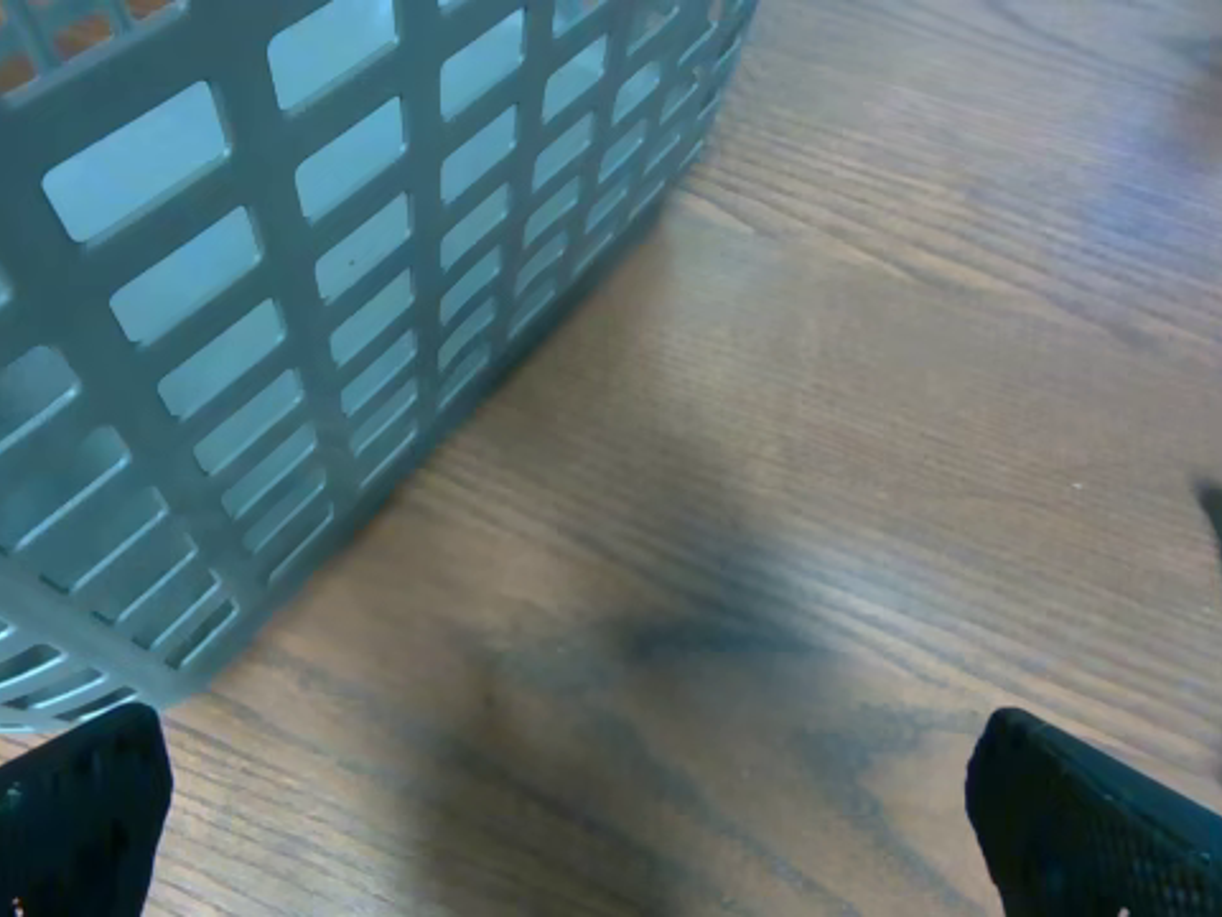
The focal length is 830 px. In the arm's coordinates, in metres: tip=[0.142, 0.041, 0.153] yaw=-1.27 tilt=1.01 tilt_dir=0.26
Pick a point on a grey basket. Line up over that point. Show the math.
Grey basket: pixel (169, 243)
Spot straight below the gripper: (523, 878)
Error right in the image ≈ -0.060 m
Error up in the image ≈ 0.071 m
Image right, in the arm's axes = (cos(yaw), sin(yaw)) = (cos(-1.27), sin(-1.27)) = (0.296, -0.955)
Image up, in the arm's axes = (-sin(yaw), cos(yaw)) = (0.955, 0.296)
Move = error right × image right + error up × image up = -0.060 × (0.296, -0.955) + 0.071 × (0.955, 0.296) = (0.050, 0.078) m
Target = tip + move = (0.142, 0.041) + (0.050, 0.078) = (0.192, 0.119) m
Distance to move = √(0.050² + 0.078²) = 0.093 m
Lined up before the move (within 0.02 m)? 0.093 ≥ 0.02, so no
